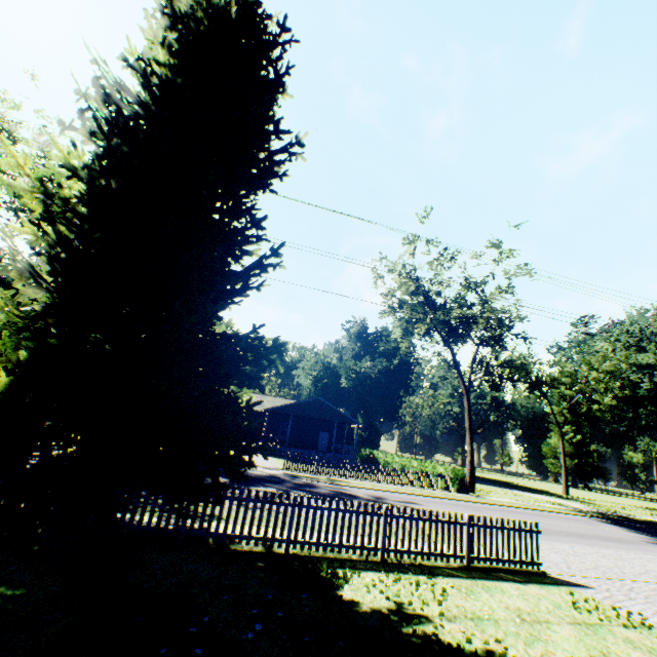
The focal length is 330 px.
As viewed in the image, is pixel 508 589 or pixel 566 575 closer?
pixel 508 589

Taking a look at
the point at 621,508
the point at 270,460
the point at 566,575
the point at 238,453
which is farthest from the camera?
the point at 621,508

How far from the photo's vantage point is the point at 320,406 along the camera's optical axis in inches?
1428

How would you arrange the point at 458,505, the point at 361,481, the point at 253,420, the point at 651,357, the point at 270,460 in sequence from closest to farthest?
the point at 253,420
the point at 458,505
the point at 361,481
the point at 270,460
the point at 651,357

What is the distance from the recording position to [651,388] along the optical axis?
56375 millimetres

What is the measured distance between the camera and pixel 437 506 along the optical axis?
59.7 ft

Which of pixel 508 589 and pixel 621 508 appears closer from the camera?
pixel 508 589

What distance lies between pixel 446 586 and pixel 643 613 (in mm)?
4713

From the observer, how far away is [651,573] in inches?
436

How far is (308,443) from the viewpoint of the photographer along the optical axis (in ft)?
130

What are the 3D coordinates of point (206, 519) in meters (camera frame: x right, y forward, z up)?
(-3.43, 9.25, -5.39)

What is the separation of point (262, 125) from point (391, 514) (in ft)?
35.4

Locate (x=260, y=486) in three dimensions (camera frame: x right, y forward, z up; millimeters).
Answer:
(-3357, 16156, -7750)

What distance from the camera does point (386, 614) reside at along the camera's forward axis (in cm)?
566

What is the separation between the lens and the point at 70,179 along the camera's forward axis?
6434mm

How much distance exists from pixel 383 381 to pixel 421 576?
44.1 metres

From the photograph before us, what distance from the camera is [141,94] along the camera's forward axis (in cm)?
759

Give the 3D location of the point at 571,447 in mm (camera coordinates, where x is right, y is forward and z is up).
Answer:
(49517, 67000, -24183)

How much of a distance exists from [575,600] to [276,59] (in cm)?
1626

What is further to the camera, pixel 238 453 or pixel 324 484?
pixel 324 484

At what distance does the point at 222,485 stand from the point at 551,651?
20.2 feet

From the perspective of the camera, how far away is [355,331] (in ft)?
184

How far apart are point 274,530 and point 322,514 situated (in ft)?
4.11
